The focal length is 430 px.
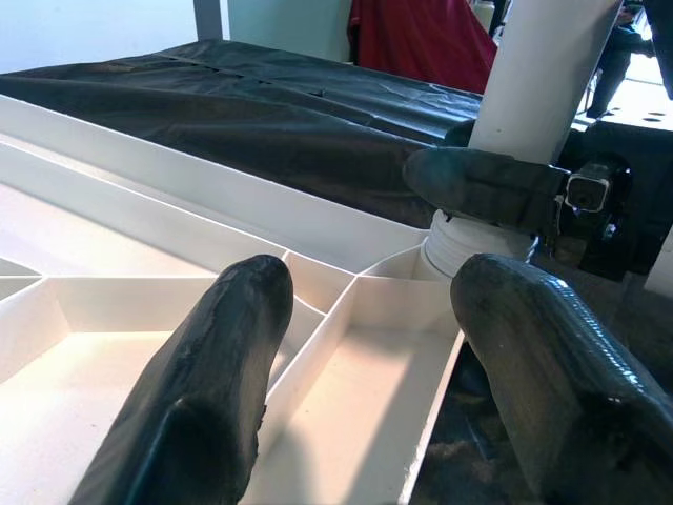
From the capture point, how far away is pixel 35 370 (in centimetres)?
16.3

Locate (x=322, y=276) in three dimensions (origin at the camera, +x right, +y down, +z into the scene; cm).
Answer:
(-0.8, 1.0, 18.8)

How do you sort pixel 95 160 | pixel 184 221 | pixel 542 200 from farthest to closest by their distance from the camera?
pixel 95 160 → pixel 184 221 → pixel 542 200

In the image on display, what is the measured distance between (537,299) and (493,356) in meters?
0.016

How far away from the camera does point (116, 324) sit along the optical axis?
0.586 feet

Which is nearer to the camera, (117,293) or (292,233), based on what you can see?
(117,293)

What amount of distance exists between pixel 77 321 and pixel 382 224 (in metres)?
0.144

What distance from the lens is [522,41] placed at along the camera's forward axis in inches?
5.58

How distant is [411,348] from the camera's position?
18.6 centimetres

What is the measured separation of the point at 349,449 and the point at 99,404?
0.299 feet

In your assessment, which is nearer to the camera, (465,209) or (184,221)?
(465,209)

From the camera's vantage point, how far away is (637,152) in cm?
13.3

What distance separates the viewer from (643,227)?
0.136 metres

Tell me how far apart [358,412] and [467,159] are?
100 millimetres

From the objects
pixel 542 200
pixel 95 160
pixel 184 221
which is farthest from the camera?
pixel 95 160

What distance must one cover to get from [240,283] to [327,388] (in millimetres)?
96

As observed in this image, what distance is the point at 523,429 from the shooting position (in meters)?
0.069

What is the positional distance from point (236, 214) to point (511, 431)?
8.14 inches

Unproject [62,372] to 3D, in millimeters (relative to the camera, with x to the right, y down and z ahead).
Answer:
(-106, 45, 163)

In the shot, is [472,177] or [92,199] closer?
[472,177]

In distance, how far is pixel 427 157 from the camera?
0.526 feet

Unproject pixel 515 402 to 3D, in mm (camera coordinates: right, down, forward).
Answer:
(30, 25, 72)

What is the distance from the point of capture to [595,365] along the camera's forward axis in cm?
5.9
